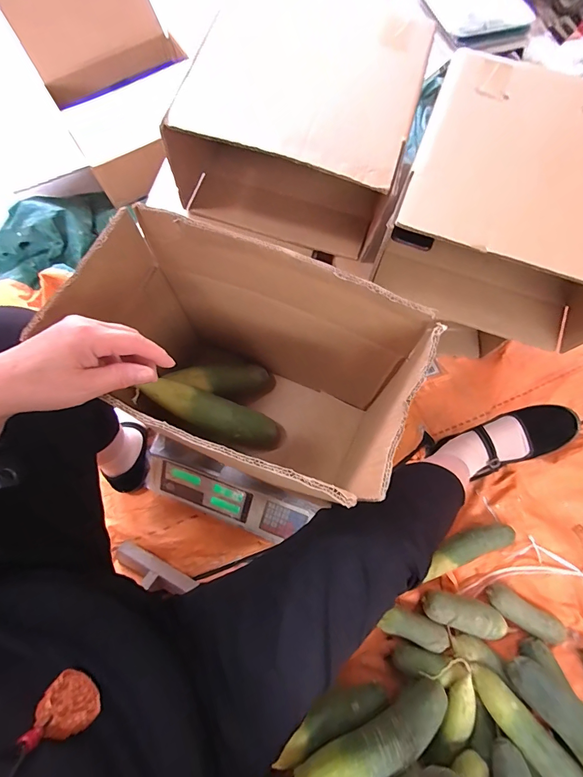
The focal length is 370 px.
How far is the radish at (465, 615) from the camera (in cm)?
65.2
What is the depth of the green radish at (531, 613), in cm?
66.8
